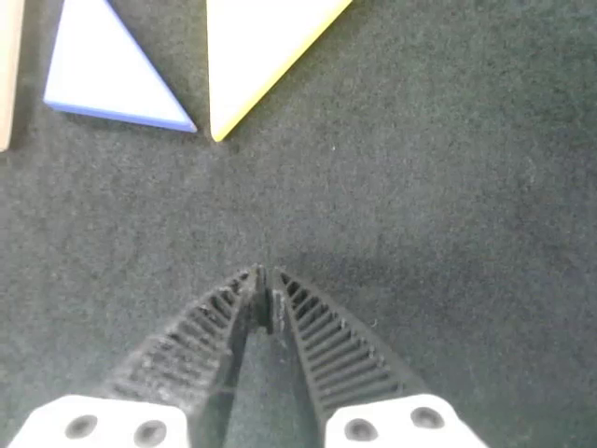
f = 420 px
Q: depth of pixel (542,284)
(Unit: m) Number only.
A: 0.135
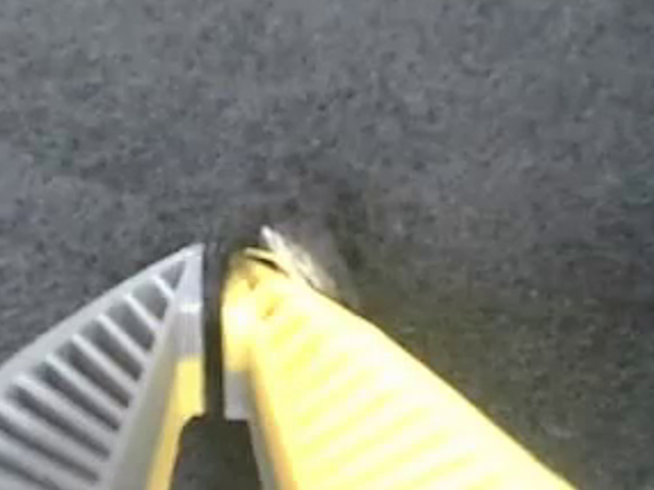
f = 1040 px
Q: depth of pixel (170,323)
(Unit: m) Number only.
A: 0.106
